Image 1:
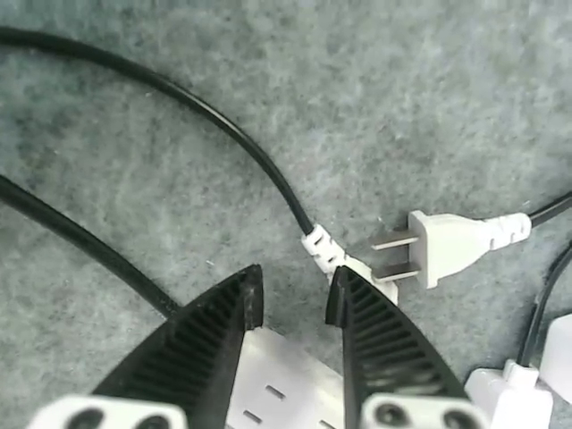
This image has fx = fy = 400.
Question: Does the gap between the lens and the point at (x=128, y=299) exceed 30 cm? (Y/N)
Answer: N

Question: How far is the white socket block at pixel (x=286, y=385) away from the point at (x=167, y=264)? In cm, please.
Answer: 5.3

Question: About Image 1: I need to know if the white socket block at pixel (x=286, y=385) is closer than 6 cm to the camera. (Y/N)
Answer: N

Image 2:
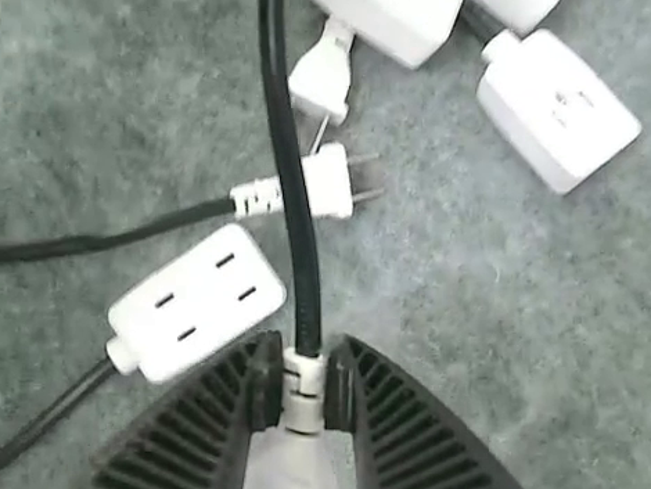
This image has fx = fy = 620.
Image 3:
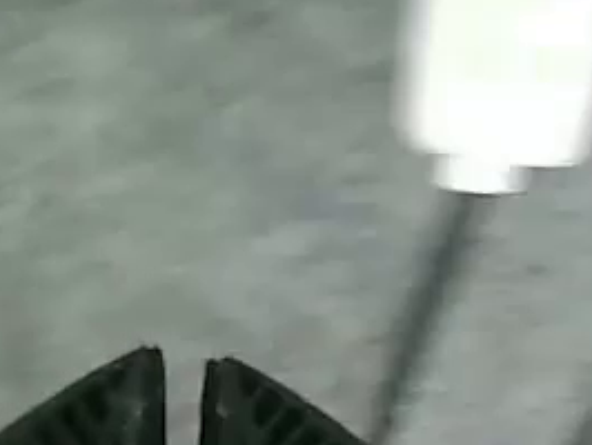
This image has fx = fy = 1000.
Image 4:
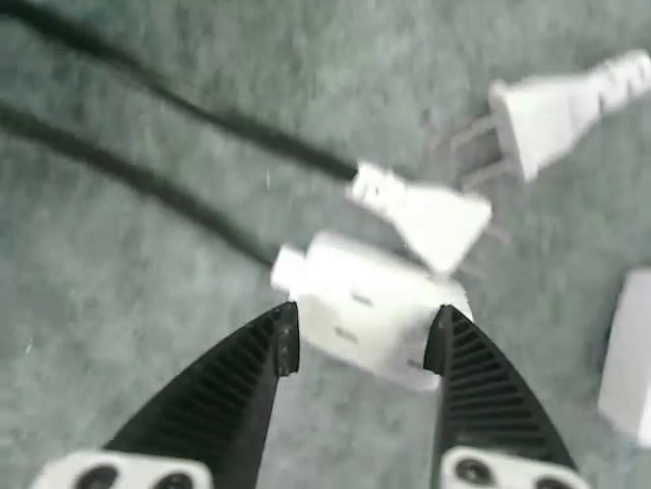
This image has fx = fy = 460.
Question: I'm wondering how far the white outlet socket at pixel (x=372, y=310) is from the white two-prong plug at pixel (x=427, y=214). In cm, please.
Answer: 3.2

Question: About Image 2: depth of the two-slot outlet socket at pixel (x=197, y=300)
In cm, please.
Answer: 19.4

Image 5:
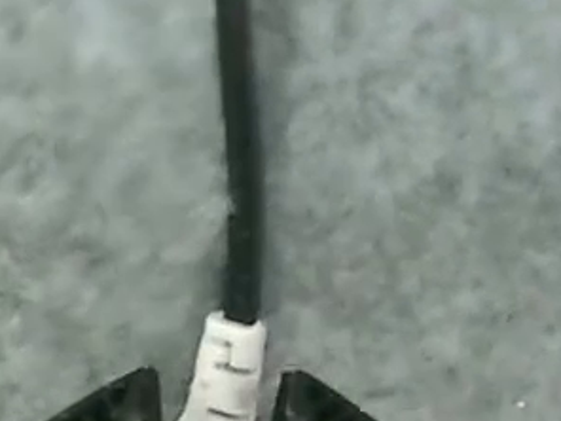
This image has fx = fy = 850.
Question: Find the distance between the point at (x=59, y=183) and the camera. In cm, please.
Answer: 12.0

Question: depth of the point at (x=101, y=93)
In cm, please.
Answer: 11.6

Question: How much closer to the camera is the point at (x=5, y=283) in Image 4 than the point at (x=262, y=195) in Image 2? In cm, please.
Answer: 5.8

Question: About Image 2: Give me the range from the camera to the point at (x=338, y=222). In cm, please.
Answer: 21.8

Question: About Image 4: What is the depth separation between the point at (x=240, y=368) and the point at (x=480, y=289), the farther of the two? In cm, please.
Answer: 5.1

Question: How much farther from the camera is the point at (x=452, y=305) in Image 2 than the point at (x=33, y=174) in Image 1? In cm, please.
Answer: 10.7

